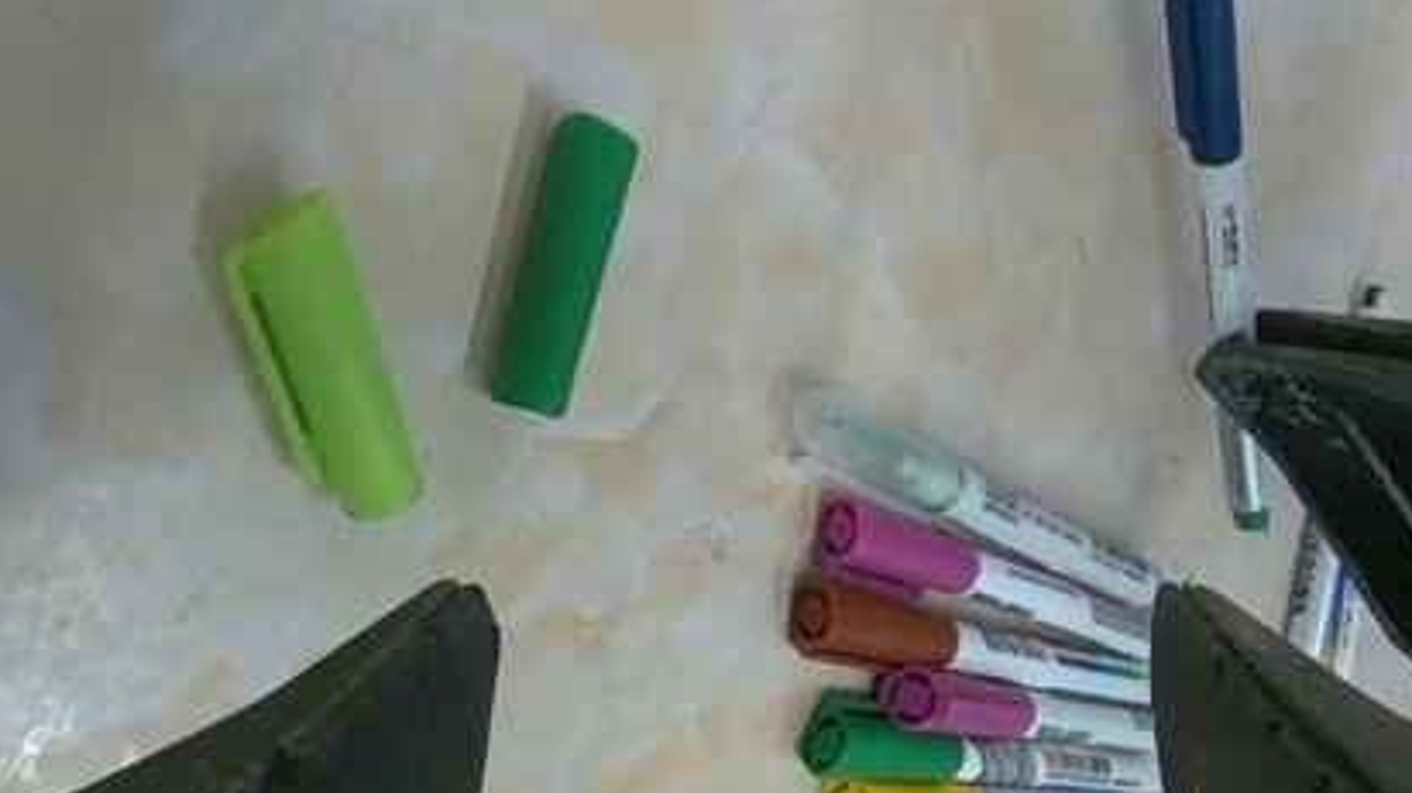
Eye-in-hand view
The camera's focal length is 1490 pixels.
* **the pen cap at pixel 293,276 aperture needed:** 0.015 m.
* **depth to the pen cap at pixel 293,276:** 0.176 m.
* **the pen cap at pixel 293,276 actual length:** 0.040 m.
